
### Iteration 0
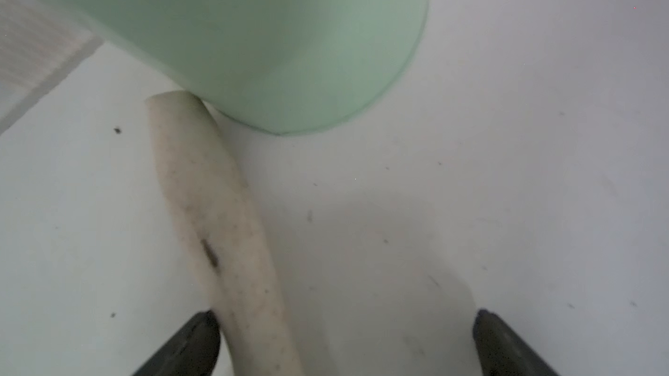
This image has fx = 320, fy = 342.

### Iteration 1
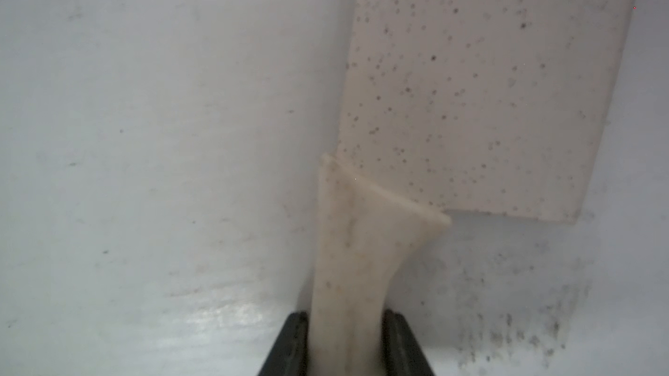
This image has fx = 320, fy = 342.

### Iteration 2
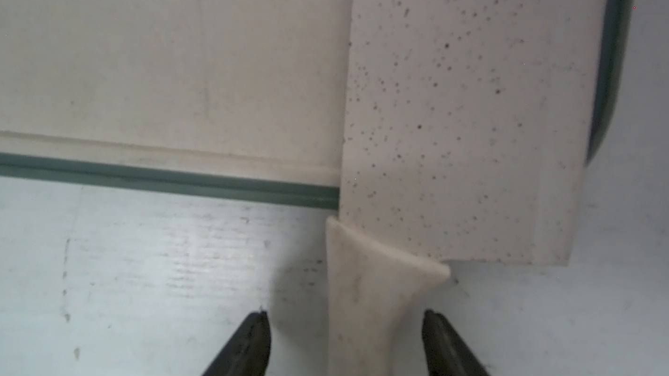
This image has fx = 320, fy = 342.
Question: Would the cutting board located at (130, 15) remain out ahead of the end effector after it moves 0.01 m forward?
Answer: yes

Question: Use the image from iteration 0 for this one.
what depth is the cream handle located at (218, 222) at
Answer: 0.102 m

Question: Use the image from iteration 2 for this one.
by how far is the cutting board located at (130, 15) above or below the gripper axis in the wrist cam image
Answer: up: 0.080 m

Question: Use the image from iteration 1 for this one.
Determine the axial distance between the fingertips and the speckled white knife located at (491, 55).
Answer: 0.017 m

